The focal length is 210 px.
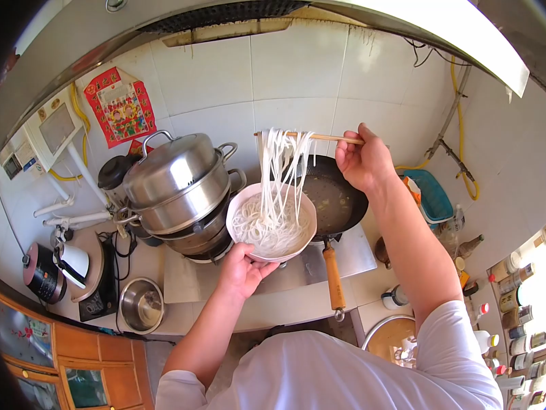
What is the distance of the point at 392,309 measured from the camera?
0.64 m

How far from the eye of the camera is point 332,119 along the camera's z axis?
0.73m

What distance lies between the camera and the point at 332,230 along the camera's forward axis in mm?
630

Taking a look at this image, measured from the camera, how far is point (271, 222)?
462 mm

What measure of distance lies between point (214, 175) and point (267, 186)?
5.57 inches

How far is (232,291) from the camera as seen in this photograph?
362 mm

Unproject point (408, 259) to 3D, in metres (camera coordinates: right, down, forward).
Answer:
(0.211, 0.085, 0.271)

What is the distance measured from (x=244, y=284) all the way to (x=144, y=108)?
657mm

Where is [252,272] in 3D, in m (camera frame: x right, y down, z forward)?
(-0.045, 0.145, 0.434)

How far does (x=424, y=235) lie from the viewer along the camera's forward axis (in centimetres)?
26.1

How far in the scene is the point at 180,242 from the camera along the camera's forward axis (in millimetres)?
555

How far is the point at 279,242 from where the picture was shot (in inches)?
17.66

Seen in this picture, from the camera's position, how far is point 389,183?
290 millimetres

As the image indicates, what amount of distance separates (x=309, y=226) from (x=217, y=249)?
0.34m

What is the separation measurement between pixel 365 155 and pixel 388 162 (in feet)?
0.14

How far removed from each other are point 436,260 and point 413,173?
0.86 metres

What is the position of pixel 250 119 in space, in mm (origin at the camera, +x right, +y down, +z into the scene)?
(-82, -301, 698)
